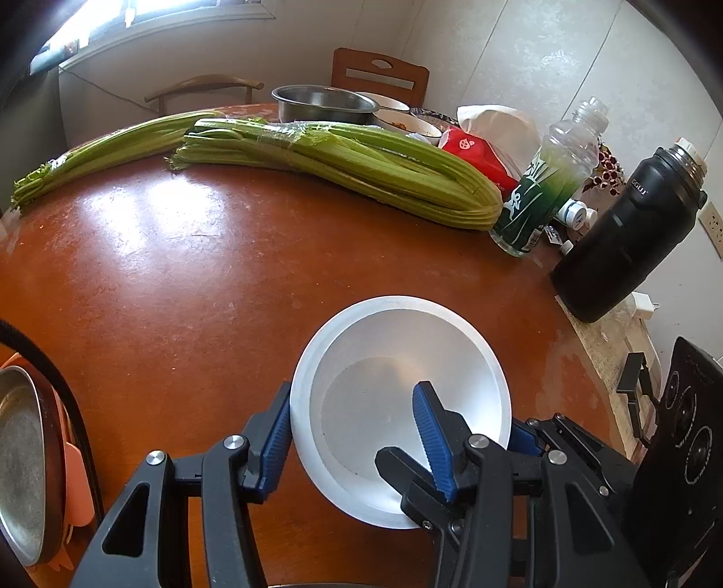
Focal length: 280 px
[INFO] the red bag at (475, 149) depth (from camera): 29.5 cm.
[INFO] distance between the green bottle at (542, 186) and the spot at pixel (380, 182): 18.0 cm.
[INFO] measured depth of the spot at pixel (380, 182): 25.7 cm.
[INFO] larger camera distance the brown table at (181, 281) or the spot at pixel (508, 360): The spot at pixel (508, 360).
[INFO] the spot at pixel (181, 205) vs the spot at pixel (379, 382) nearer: The spot at pixel (379, 382).
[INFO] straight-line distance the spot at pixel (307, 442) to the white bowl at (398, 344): 7.7 cm.
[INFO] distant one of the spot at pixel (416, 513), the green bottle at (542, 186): The green bottle at (542, 186).
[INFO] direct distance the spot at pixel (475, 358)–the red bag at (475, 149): 30.3 cm.
